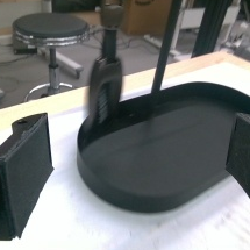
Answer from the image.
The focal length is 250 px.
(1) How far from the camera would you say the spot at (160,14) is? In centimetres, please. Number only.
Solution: 254.4
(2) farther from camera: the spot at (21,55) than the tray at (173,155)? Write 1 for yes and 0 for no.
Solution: 1
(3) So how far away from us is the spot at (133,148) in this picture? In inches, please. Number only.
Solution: 12.7
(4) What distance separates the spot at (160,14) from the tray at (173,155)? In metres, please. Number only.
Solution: 2.519
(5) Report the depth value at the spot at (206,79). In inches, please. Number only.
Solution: 20.0
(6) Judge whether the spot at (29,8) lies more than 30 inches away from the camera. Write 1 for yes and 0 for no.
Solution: 1
